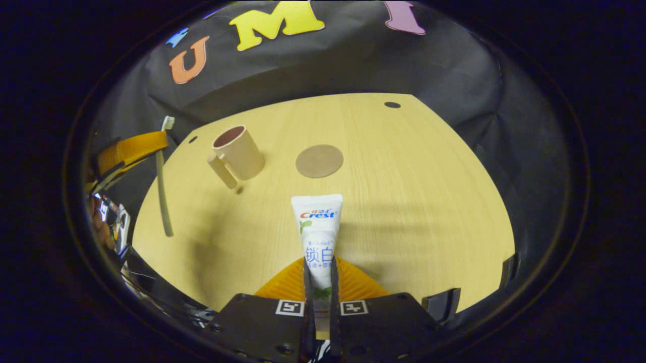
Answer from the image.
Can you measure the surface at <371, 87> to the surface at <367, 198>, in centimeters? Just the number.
57.3
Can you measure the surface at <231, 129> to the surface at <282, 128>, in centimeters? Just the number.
16.1
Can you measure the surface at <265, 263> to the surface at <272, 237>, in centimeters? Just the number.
4.5
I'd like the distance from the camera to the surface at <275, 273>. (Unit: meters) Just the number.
0.182
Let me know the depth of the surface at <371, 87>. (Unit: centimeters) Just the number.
53.1
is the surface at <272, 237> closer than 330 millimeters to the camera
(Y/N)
Y
